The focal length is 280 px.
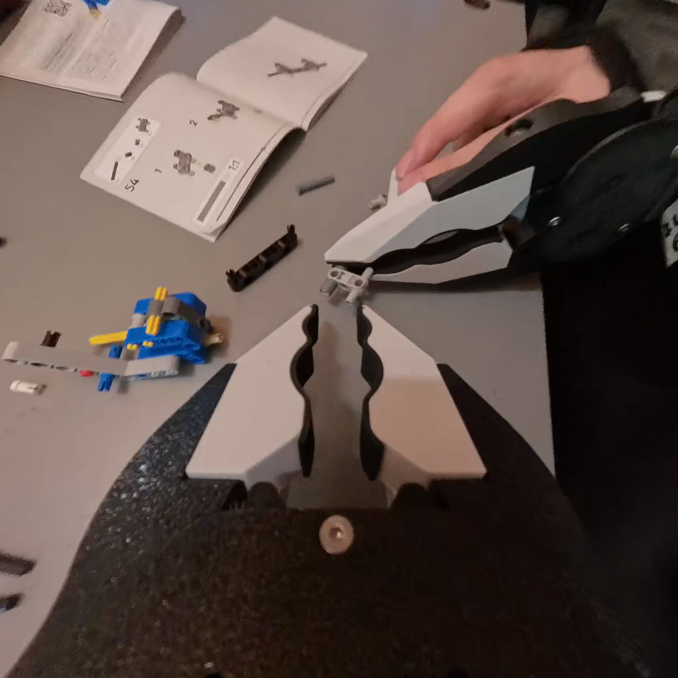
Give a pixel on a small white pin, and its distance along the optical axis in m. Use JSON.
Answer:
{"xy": [25, 387], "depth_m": 0.137}

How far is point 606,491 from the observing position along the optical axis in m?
0.143

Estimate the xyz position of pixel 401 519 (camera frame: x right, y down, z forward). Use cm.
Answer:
(1.1, 3.3, 5.2)

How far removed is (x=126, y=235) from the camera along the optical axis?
0.180m

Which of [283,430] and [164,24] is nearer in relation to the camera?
[283,430]

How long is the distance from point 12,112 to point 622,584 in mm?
462

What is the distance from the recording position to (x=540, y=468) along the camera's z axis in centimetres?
6.5

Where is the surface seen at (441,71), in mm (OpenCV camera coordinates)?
(104, -271, 288)

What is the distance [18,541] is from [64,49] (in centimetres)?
34.7

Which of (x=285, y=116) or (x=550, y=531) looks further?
(x=285, y=116)

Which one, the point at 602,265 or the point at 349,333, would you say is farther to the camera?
the point at 602,265

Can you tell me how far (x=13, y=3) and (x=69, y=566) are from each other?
43.1 centimetres

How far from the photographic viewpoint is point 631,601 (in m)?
0.126

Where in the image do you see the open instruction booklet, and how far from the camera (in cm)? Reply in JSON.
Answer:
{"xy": [205, 139], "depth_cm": 19.8}

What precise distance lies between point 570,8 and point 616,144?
1.055m

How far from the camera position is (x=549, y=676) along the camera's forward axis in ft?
0.120

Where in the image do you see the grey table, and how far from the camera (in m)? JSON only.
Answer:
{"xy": [458, 330], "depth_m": 0.182}

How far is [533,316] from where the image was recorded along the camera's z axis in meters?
0.192

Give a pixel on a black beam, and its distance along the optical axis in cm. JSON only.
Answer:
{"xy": [262, 258], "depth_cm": 17.7}

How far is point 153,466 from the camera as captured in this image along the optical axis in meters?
0.065

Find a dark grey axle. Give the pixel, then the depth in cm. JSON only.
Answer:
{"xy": [315, 184], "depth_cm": 20.8}

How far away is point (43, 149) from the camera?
0.196 metres
